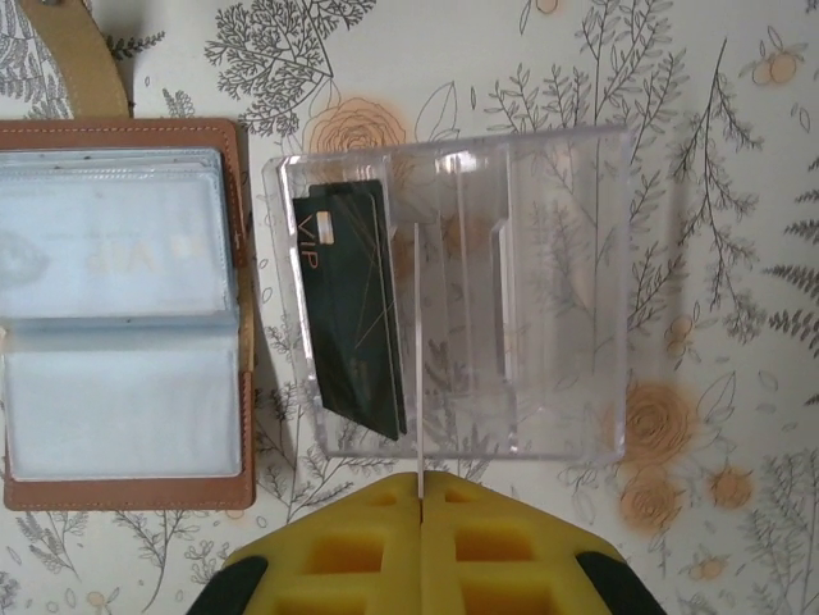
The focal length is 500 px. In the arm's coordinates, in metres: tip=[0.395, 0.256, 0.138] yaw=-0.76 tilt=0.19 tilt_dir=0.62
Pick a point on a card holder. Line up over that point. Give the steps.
Card holder: pixel (126, 281)
Going straight down, the gripper lands at: (407, 357)
Gap right in the picture ≈ -0.109 m
Gap up in the picture ≈ 0.022 m
Picture right, in the arm's axes = (cos(yaw), sin(yaw)) = (cos(-0.76), sin(-0.76)) = (0.725, -0.689)
Picture up, in the arm's axes = (-sin(yaw), cos(yaw)) = (0.689, 0.725)
Move = gap right · picture right + gap up · picture up = -0.109 · (0.725, -0.689) + 0.022 · (0.689, 0.725) = (-0.064, 0.091) m
Goal = tip + move = (0.395, 0.256) + (-0.064, 0.091) = (0.331, 0.347) m
Distance to move = √((-0.064)² + 0.091²) = 0.111 m
Already lined up (within 0.02 m)? 0.111 ≥ 0.02, so no
